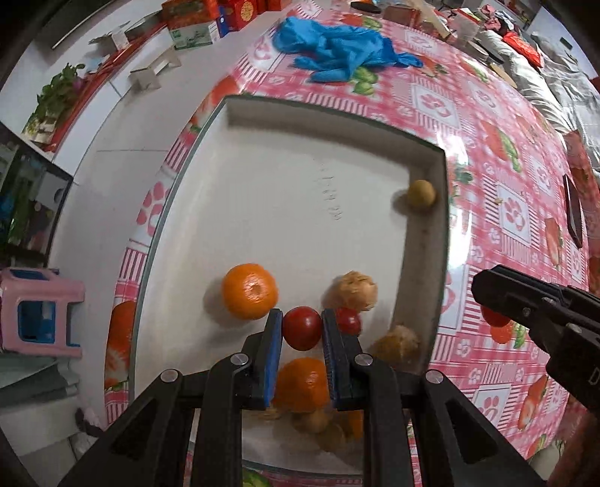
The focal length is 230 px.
3D distance between the yellow fruit at pixel (x=421, y=193) and the white tray at pixel (x=423, y=262) (cm)	5.8
3D distance between the loose cherry tomato at pixel (x=349, y=321) and the tangerine at pixel (x=249, y=291) (cm)	7.0
3D distance between the surface at (x=330, y=369) and the surface at (x=249, y=121) (cm)	21.7
3D distance between the surface at (x=341, y=177) and the surface at (x=343, y=249) (cm)	6.4
3D distance between the surface at (x=307, y=128) and the surface at (x=168, y=277) (cm)	17.9
